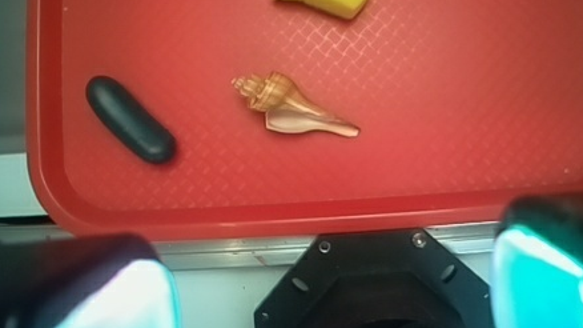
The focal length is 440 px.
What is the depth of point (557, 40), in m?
0.296
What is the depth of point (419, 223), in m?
0.273
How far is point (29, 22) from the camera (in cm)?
28.4
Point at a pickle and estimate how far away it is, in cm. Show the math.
Position in the image: (131, 119)
Opposite edges: (89, 81), (168, 160)
Apparent size = sqrt((168 - 89)**2 + (160 - 81)**2) = 112 px
True size ~ 7.3 cm
Distance from the camera = focal length * true size / apparent size = 440 * 7.3 / 112 = 28.7 cm
